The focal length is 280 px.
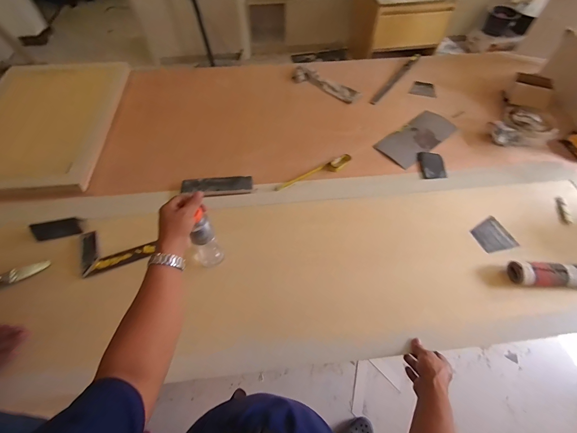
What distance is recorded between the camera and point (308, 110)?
1111 millimetres

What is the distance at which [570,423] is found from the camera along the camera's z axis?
3.818ft

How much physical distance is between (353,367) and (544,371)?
873mm

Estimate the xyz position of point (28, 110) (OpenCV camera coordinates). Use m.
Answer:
(-0.966, -0.395, 1.046)

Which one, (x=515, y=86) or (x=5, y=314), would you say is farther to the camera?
(x=515, y=86)

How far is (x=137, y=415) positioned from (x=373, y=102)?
1174mm

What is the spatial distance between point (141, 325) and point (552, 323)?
33.53 inches

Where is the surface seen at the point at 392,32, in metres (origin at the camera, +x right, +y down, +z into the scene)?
(0.576, -1.020, 1.562)

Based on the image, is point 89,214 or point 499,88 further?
point 499,88

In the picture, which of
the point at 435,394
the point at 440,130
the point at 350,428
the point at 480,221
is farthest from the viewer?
the point at 350,428

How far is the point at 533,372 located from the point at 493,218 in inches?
39.45

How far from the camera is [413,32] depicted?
1.563 metres

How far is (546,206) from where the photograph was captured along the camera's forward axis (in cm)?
83.5

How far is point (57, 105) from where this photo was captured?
109.4cm

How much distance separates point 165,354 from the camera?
0.433m

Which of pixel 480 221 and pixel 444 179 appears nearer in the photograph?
pixel 480 221

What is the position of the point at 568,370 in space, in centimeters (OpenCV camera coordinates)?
(130.5, 71.9, 131.3)

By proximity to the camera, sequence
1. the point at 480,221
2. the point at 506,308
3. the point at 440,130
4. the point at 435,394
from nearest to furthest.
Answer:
the point at 435,394 < the point at 506,308 < the point at 480,221 < the point at 440,130

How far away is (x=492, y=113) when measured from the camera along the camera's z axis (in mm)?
1047

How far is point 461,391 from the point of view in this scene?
4.258 feet

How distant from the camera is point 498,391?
1.264 metres

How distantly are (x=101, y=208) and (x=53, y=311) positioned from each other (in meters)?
0.293

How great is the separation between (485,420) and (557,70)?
1505 millimetres
